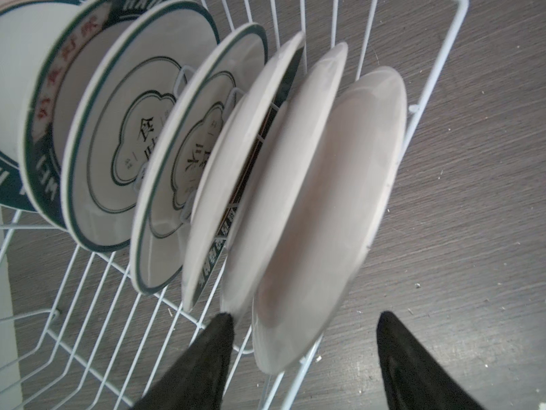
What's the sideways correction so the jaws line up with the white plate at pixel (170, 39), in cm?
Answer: It's 8.2 centimetres to the left.
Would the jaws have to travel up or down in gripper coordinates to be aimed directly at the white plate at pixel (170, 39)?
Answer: Move the gripper up.
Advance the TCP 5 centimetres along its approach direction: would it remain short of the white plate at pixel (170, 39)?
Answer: Yes
